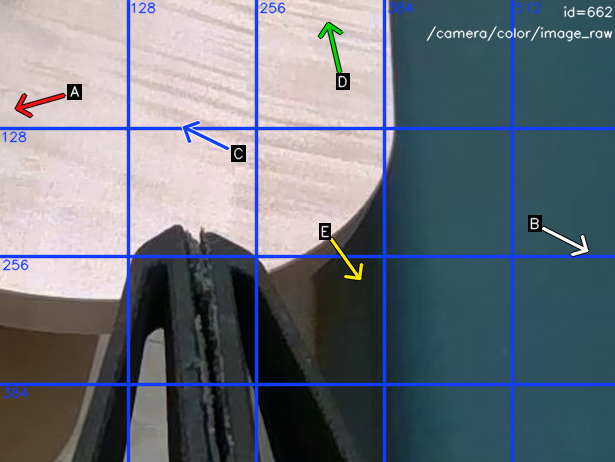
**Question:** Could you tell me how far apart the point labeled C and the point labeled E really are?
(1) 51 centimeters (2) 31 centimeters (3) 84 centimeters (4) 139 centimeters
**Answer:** 1

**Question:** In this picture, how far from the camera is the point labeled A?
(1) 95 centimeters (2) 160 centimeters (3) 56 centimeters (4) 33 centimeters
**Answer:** 4

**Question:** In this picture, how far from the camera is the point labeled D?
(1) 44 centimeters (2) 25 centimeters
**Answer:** 1

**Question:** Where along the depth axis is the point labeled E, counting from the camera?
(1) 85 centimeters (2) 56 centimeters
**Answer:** 1

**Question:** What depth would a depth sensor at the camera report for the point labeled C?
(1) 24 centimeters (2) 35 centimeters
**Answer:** 2

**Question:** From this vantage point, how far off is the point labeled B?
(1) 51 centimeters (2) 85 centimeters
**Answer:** 2

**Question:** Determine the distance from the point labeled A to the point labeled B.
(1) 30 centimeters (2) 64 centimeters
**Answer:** 2

